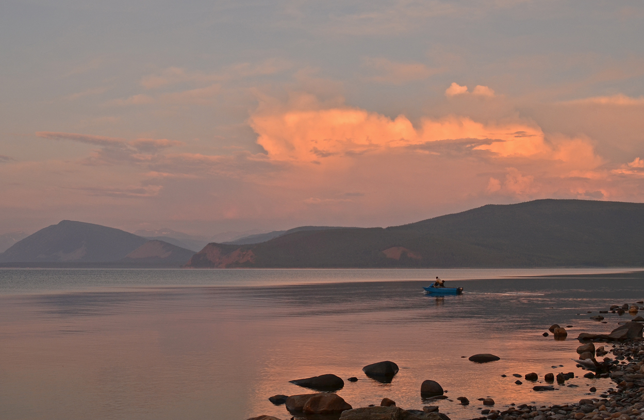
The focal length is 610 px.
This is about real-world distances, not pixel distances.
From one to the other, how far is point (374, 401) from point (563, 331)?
2446cm

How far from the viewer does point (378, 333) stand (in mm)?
46305

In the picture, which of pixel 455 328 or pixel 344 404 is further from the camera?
pixel 455 328

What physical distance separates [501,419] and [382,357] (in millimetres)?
14799

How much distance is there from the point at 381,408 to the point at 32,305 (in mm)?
72323

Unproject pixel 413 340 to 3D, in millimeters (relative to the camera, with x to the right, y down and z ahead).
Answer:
(6294, 9006, 41880)

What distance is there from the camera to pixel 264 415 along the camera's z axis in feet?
69.3

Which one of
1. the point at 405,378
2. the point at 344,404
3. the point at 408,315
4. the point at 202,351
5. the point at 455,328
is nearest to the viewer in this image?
the point at 344,404

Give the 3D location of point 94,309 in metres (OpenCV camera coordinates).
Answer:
(-26.91, 11.81, 72.47)

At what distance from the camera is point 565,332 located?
42472 mm

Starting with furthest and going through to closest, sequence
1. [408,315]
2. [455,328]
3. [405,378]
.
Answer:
[408,315] → [455,328] → [405,378]

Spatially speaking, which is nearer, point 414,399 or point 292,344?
point 414,399

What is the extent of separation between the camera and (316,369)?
30.8 metres

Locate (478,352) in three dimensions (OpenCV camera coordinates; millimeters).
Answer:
(9307, 8519, 36130)

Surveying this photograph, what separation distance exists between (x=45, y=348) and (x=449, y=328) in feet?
98.7

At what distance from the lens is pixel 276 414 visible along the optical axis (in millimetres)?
21984

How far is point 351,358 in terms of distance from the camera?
34227mm

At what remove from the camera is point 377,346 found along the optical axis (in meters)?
39.0

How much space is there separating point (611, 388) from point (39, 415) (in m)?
22.2

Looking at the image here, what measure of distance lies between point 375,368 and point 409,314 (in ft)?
116

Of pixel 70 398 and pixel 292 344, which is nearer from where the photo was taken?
pixel 70 398

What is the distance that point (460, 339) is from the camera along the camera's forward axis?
139 feet

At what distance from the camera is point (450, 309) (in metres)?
70.5
